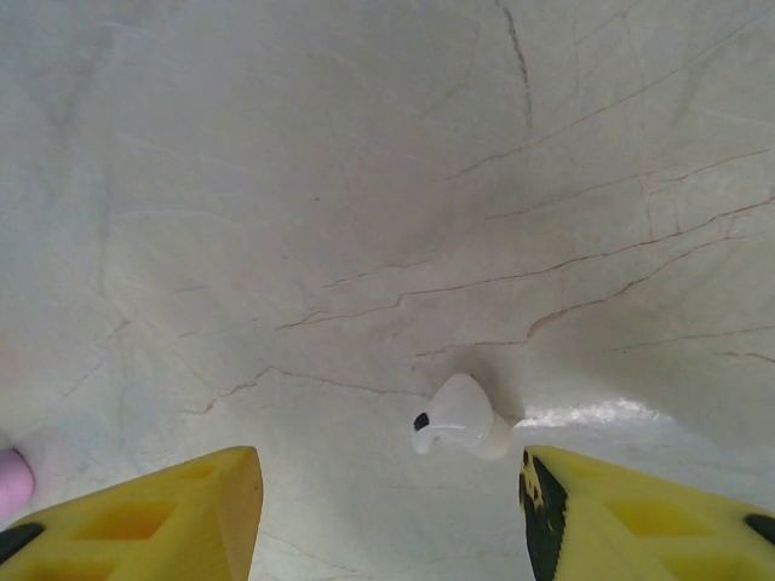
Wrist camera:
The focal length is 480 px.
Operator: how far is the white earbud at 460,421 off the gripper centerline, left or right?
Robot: Right by 0.7 inches.
